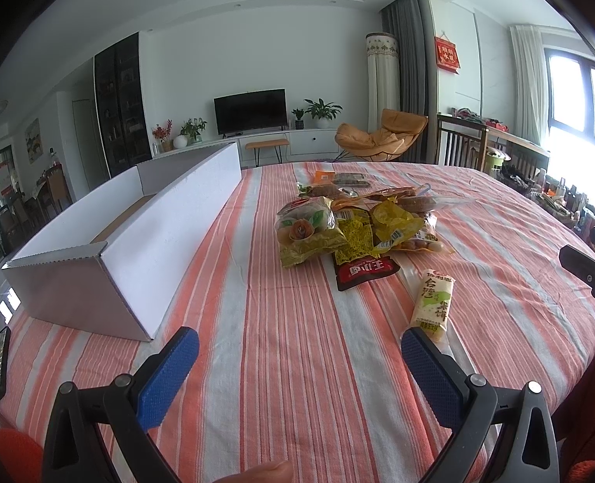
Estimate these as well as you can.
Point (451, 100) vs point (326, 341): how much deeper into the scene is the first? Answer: 65.0 inches
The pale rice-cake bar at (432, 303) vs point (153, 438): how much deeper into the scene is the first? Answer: 3.0 inches
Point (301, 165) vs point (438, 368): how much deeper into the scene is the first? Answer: 22.2 inches
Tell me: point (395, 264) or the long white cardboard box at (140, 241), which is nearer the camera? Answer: the long white cardboard box at (140, 241)
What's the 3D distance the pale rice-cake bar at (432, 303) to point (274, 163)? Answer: 108.3 inches
